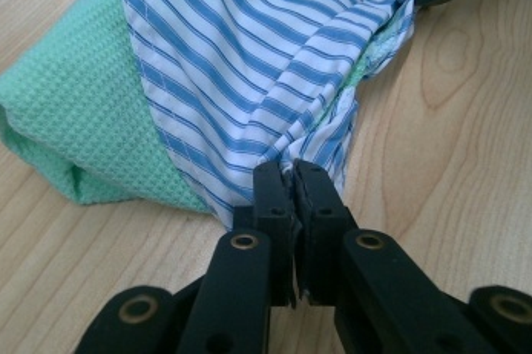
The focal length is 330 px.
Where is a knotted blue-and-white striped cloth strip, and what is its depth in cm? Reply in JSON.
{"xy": [256, 54], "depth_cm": 12.3}
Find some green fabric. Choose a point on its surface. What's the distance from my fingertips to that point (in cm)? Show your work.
Where the fingertips would meet: pixel (281, 189), depth ~ 11.2 cm
Green fabric: pixel (68, 112), depth ~ 10.3 cm
Ahead = object depth - fingertip depth = 10.3 - 11.2 = -0.9 cm
Right of the fingertips ~ -6.8 cm
Down from the fingertips ~ -2.4 cm
Total distance = sqrt(ahead**2 + right**2 + down**2) = sqrt((-0.9)**2 + (-6.8)**2 + (-2.4)**2) = 7.3 cm
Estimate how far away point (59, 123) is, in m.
0.103
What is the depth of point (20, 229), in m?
0.120
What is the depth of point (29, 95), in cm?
9.3
